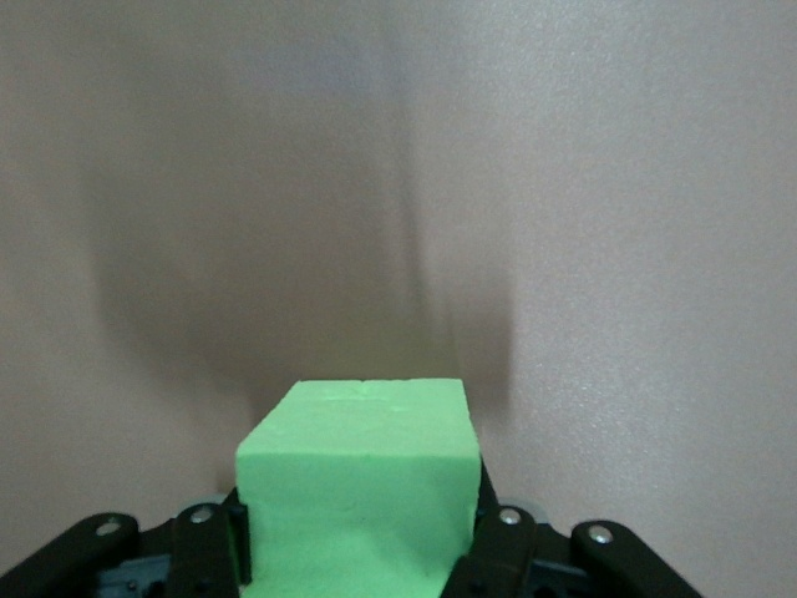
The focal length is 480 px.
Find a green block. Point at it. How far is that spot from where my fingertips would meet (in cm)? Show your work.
Where the fingertips would meet: pixel (372, 487), depth: about 16.4 cm
Green block: pixel (358, 472), depth: about 11.3 cm
Forward = object depth - fingertip depth = 11.3 - 16.4 = -5.1 cm
Right of the fingertips: about 0.0 cm
Down from the fingertips: about -2.3 cm
Straight-line distance = sqrt(forward^2 + right^2 + down^2) = sqrt((-5.1)^2 + 0.0^2 + (-2.3)^2) = 5.6 cm
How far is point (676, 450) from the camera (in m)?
0.164
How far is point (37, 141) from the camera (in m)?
0.168
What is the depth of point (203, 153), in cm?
16.3
